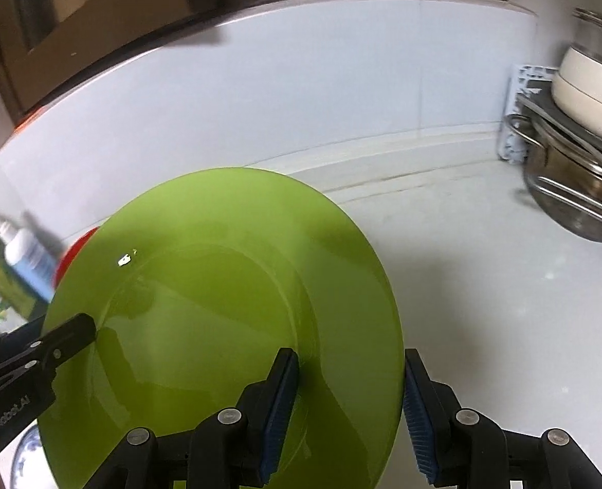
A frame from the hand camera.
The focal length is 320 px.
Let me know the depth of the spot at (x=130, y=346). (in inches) 5.7 inches
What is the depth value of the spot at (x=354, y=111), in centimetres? 34.3 centimetres
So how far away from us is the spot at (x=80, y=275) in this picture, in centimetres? 16.3 centimetres
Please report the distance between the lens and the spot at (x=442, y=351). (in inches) 9.2 inches
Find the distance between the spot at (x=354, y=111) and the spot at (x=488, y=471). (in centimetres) 36.2 centimetres
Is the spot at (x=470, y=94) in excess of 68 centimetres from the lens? No
